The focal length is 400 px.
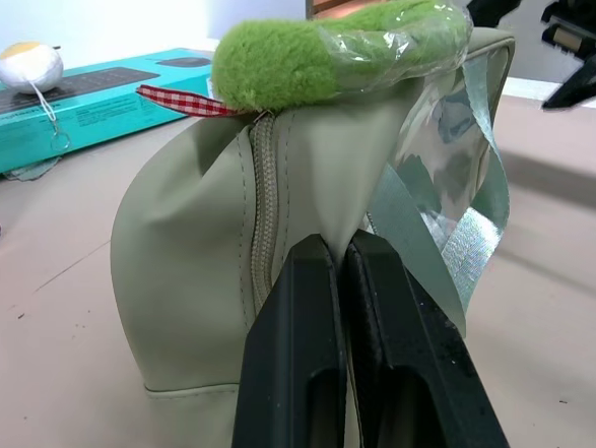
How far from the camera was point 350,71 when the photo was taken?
101 millimetres

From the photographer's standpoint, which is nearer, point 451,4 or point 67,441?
point 451,4

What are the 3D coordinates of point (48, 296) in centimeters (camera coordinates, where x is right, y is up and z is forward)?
(-16.7, -4.8, 26.5)

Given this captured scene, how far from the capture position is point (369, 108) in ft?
0.36

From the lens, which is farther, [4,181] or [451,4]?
[4,181]

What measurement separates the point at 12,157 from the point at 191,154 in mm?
359

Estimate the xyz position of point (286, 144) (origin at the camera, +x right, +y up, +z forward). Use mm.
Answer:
(-3, 21, 104)

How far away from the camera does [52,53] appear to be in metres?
0.43

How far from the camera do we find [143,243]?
110mm

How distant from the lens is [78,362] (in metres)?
0.22

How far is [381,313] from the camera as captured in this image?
0.07 m

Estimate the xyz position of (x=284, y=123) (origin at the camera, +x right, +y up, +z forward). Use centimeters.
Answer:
(-0.3, 2.6, 10.4)

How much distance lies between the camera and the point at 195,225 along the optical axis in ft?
0.36

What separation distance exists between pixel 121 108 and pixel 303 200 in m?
0.40

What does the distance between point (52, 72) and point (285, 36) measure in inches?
16.88

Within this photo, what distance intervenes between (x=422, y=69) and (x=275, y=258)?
0.07m

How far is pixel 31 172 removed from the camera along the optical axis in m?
0.40

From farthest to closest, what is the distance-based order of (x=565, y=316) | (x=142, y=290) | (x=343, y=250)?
1. (x=565, y=316)
2. (x=142, y=290)
3. (x=343, y=250)

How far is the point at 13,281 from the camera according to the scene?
0.28 meters

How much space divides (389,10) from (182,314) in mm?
111

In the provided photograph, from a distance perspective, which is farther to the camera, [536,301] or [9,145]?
[9,145]

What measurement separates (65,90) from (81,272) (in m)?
0.26

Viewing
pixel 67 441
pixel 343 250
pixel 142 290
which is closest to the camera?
pixel 343 250
